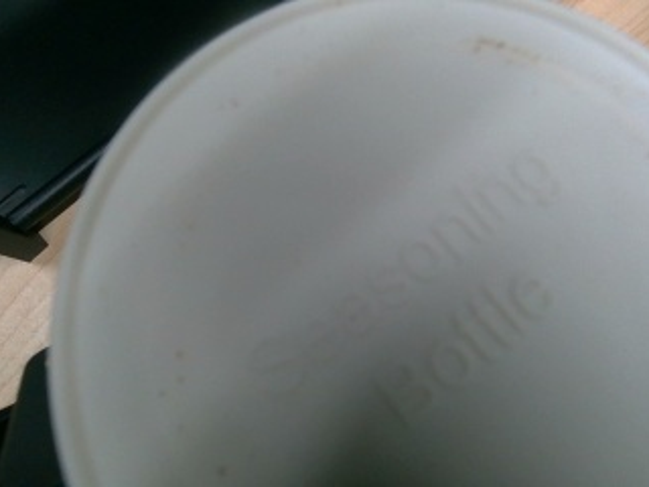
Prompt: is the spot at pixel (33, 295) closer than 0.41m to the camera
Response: Yes

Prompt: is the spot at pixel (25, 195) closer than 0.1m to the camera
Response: No

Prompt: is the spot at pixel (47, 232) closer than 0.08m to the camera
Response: No

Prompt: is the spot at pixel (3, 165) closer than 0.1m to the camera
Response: No

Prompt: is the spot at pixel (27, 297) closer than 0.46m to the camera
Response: Yes

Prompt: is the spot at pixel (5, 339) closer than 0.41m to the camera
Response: Yes

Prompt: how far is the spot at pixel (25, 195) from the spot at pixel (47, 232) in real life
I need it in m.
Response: My estimate is 0.018m.

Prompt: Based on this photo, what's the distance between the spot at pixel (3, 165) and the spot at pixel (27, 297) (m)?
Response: The distance is about 0.061m.

